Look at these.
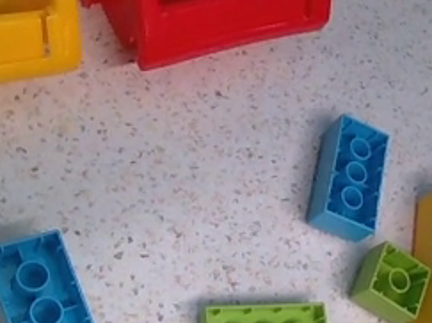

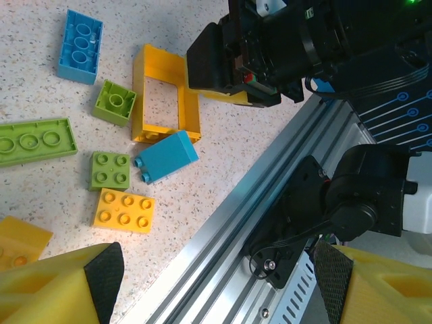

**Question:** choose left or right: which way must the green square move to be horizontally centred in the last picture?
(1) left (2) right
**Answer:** 2

